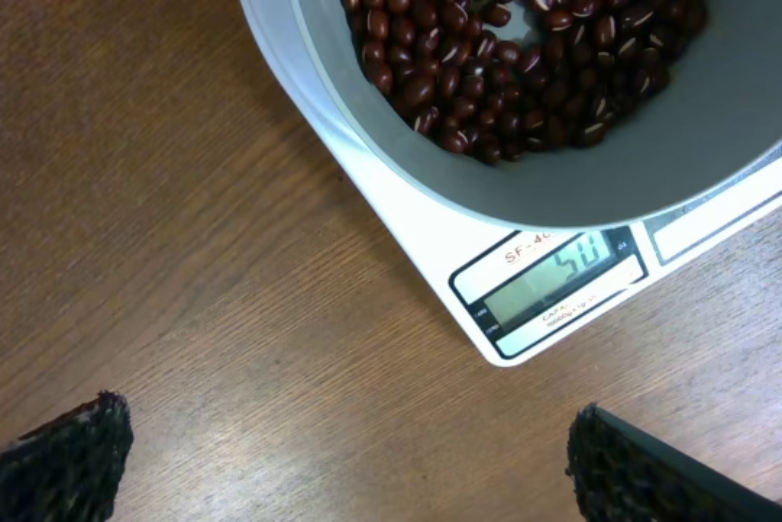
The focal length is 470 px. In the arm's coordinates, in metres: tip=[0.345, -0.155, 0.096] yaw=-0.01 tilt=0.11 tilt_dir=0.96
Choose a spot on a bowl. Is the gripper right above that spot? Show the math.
Bowl: at (739, 100)
Going straight down, the gripper lands at: (341, 251)
Gap right in the image ~ 0.085 m
Gap up in the image ~ 0.063 m
Image right, in the arm's axes = (cos(yaw), sin(yaw)) = (cos(-0.01), sin(-0.01)) = (1.000, -0.010)
Image up, in the arm's axes = (-sin(yaw), cos(yaw)) = (0.010, 1.000)
Move = gap right * image right + gap up * image up = 0.085 * (1.000, -0.010) + 0.063 * (0.010, 1.000) = (0.086, 0.062) m
Goal = tip + move = (0.345, -0.155) + (0.086, 0.062) = (0.431, -0.093) m
Length of the move = sqrt(0.086**2 + 0.062**2) = 0.106 m
Lined up (within 0.02 m)? 0.106 >= 0.02, so no
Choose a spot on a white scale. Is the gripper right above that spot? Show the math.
White scale: at (523, 283)
Going straight down, the gripper lands at: (341, 251)
Gap right in the image ~ 0.070 m
Gap up in the image ~ -0.007 m
Image right, in the arm's axes = (cos(yaw), sin(yaw)) = (cos(-0.01), sin(-0.01)) = (1.000, -0.010)
Image up, in the arm's axes = (-sin(yaw), cos(yaw)) = (0.010, 1.000)
Move = gap right * image right + gap up * image up = 0.070 * (1.000, -0.010) + (-0.007) * (0.010, 1.000) = (0.070, -0.008) m
Goal = tip + move = (0.345, -0.155) + (0.070, -0.008) = (0.415, -0.163) m
Length of the move = sqrt(0.070**2 + (-0.008)**2) = 0.070 m
Lined up (within 0.02 m)? 0.070 >= 0.02, so no
